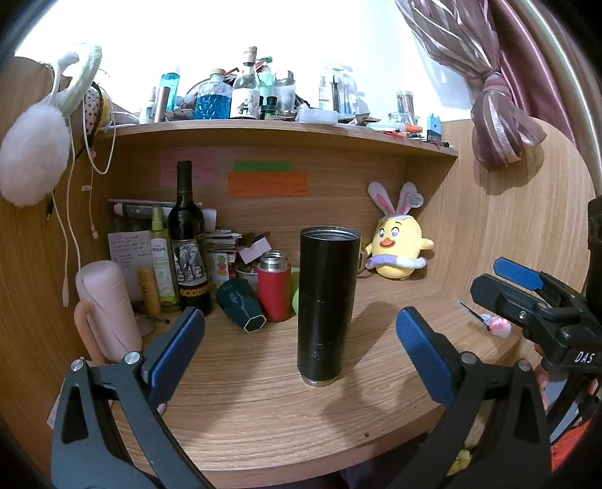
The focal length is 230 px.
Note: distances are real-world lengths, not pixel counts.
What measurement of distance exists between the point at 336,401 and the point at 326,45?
82.9cm

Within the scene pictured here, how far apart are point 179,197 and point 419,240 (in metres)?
0.567

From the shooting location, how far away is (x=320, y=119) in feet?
1.081

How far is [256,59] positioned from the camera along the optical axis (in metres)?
0.412

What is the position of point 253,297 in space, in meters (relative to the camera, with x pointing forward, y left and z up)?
(0.396, 0.085, -0.095)

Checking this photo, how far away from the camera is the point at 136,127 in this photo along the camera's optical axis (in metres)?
0.264

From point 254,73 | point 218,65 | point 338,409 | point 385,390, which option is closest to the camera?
point 338,409

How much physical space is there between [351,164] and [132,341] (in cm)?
64.9

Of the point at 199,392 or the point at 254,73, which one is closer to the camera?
the point at 199,392

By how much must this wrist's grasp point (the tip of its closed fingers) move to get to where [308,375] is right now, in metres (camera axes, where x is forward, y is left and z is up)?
(0.132, -0.010, -0.135)

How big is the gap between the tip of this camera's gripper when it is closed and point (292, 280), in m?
0.340

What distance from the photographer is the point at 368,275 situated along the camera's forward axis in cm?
63.7

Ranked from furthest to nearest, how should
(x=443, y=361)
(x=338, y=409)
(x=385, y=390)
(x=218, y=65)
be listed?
(x=218, y=65), (x=385, y=390), (x=338, y=409), (x=443, y=361)

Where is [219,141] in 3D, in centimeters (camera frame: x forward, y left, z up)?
(43.8, 17.4, 22.0)

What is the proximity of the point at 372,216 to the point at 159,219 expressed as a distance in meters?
0.571

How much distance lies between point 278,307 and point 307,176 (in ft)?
1.151

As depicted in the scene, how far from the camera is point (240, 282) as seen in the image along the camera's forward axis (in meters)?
0.415

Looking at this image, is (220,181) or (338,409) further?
(220,181)

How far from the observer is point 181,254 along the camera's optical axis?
1.191 feet

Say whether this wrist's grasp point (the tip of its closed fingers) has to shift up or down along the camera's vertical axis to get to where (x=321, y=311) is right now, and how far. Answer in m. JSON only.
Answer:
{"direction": "down", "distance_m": 0.035}

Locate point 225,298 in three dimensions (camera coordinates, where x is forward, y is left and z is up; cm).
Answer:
(39.2, 13.6, -9.9)

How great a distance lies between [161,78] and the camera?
1.049 ft

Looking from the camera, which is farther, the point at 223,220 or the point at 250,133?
the point at 223,220

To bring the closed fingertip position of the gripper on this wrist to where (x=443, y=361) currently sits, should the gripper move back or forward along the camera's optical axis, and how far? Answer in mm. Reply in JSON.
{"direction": "back", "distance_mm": 67}

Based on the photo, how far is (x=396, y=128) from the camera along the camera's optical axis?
0.404 m

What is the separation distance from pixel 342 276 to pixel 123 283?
0.988 feet

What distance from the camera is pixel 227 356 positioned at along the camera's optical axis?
1.045ft
